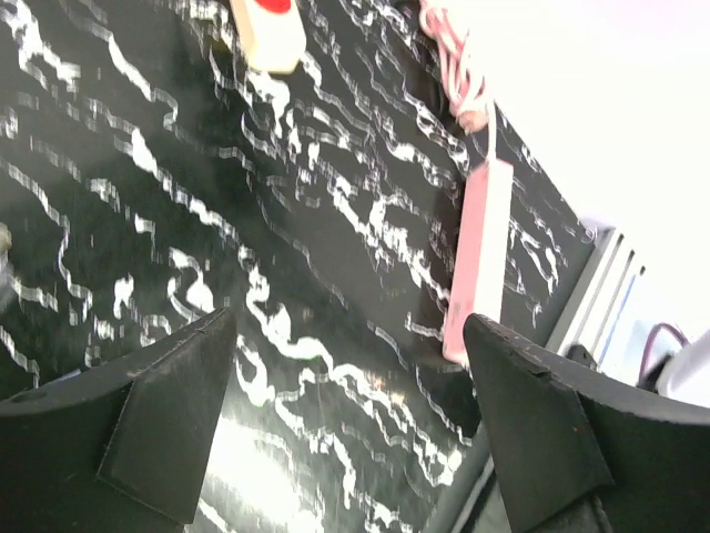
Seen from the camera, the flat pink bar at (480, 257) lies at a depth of fifteen inches.
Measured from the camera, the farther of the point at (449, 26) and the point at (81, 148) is the point at (449, 26).
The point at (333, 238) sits fourteen inches from the camera.
